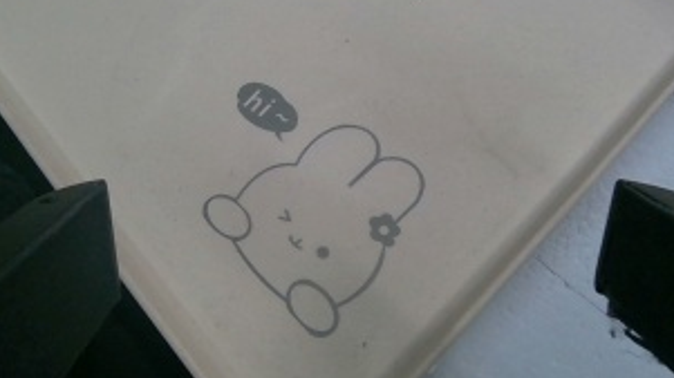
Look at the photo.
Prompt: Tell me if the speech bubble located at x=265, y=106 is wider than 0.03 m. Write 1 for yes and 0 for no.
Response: 0

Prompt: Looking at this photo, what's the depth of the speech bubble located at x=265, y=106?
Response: 20.8 cm

